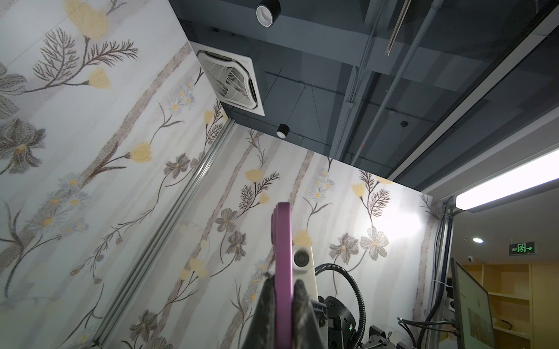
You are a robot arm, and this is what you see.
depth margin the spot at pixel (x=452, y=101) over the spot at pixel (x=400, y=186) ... 56.7 inches
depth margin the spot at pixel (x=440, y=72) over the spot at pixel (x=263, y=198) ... 31.3 inches
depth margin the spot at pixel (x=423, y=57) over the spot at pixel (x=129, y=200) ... 37.3 inches
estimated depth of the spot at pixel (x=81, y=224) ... 23.0 inches
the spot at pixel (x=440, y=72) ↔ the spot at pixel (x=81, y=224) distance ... 95.6 inches
